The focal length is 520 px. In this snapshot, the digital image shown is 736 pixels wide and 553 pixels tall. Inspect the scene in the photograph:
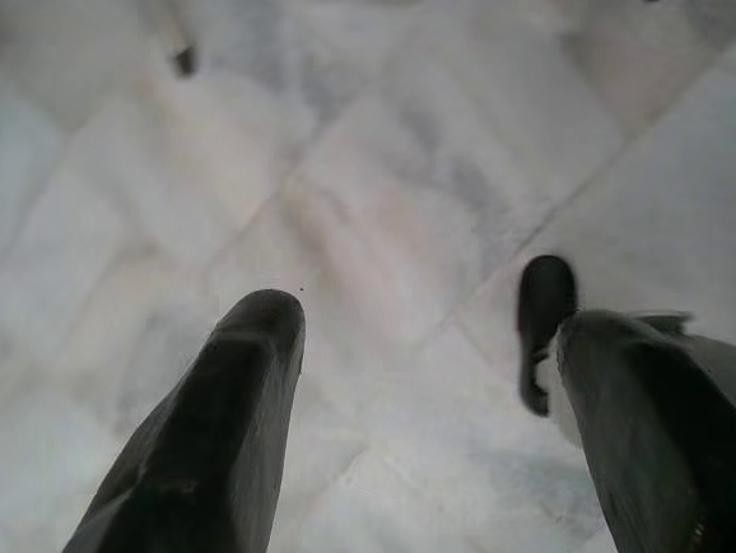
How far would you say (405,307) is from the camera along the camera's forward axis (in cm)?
66.5

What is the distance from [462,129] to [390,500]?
1.603 feet

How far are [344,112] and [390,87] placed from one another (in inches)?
2.60

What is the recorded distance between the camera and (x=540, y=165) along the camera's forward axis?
625 mm

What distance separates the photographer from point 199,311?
0.710 metres

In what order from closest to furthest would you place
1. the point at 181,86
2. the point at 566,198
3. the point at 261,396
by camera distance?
the point at 261,396
the point at 566,198
the point at 181,86

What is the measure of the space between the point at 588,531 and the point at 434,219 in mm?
442

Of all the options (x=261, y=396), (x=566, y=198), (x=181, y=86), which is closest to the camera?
(x=261, y=396)

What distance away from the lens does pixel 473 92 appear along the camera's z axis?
24.91 inches

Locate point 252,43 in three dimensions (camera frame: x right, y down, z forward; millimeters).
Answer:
(-149, -303, 673)

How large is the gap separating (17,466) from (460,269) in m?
0.741

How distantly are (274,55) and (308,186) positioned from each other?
0.573 ft

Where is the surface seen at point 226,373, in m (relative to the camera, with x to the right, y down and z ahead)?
(-0.018, 0.013, 0.068)

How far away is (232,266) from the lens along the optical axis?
698mm

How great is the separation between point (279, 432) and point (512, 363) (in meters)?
0.605

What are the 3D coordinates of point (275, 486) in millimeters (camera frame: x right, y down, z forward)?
(-14, 33, 82)

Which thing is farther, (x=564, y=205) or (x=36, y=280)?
(x=36, y=280)

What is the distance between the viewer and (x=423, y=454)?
0.675 metres

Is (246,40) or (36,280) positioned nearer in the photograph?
(246,40)

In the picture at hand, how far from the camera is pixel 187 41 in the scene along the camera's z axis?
0.705m

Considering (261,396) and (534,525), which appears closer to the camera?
(261,396)

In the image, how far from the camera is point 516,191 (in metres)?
0.632

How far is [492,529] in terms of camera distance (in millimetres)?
668
